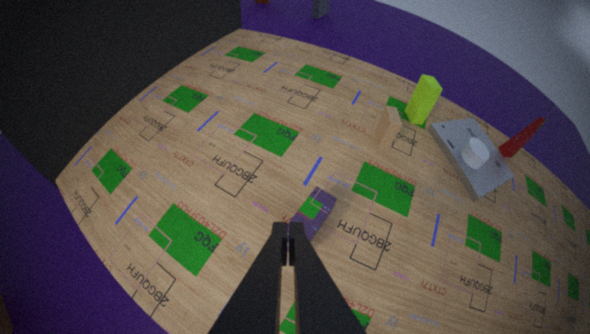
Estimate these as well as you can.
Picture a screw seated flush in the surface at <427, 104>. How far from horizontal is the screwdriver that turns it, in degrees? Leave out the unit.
0
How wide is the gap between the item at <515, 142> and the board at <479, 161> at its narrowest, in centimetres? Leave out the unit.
4.1
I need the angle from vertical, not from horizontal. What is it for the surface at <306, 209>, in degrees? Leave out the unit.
90
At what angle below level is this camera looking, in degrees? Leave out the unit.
56
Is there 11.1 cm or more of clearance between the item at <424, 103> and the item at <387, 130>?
No.
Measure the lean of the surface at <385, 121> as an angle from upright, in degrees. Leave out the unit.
0
